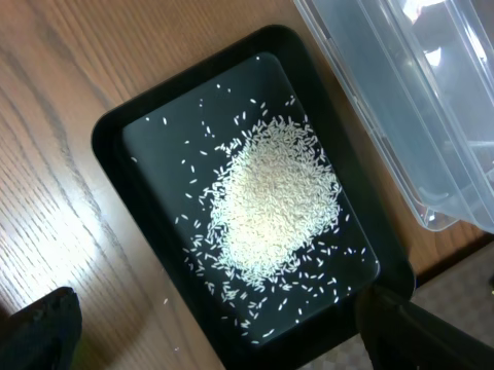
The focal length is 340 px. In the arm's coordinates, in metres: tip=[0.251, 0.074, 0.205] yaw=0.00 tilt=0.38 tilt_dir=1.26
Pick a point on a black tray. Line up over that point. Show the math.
Black tray: at (262, 68)
Going straight down, the gripper lands at: (186, 198)
Gap right in the picture ≈ 0.067 m
Gap up in the picture ≈ 0.118 m
Picture right, in the arm's axes = (cos(yaw), sin(yaw)) = (cos(0.00), sin(0.00)) = (1.000, 0.000)
Picture up, in the arm's axes = (-sin(yaw), cos(yaw)) = (0.000, 1.000)
Move = gap right × picture right + gap up × picture up = 0.067 × (1.000, 0.000) + 0.118 × (0.000, 1.000) = (0.067, 0.118) m
Target = tip + move = (0.251, 0.074) + (0.067, 0.118) = (0.318, 0.192) m
Distance to move = √(0.067² + 0.118²) = 0.136 m
Lined up to begin with (within 0.02 m)? 0.136 ≥ 0.02, so no
